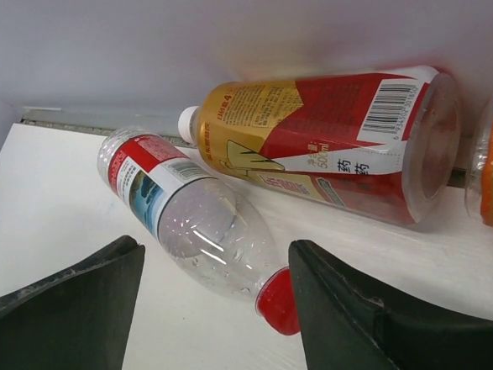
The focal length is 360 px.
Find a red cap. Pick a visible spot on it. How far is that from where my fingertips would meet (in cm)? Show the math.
Where the fingertips would meet: pixel (214, 245), depth ≈ 14.9 cm
Red cap: pixel (276, 309), depth ≈ 17.8 cm
Ahead = object depth − fingertip depth = 17.8 − 14.9 = 2.9 cm
Right of the fingertips ≈ 3.0 cm
Down from the fingertips ≈ 3.5 cm
Total distance = √(ahead² + right² + down²) = √(2.9² + 3.0² + 3.5²) = 5.4 cm
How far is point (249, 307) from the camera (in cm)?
24.2
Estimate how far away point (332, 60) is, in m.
0.186
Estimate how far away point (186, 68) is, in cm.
26.5
